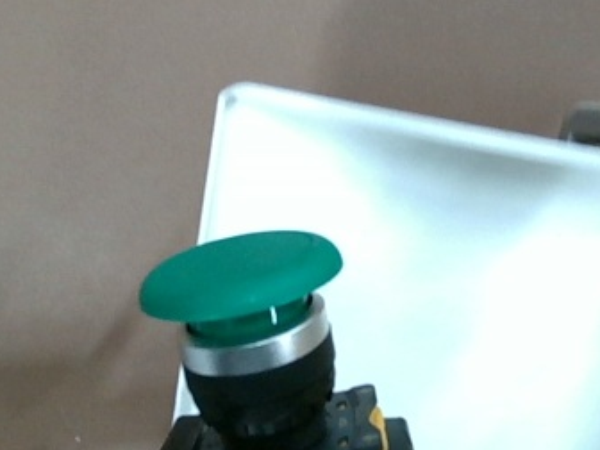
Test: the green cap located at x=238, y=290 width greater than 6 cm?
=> No
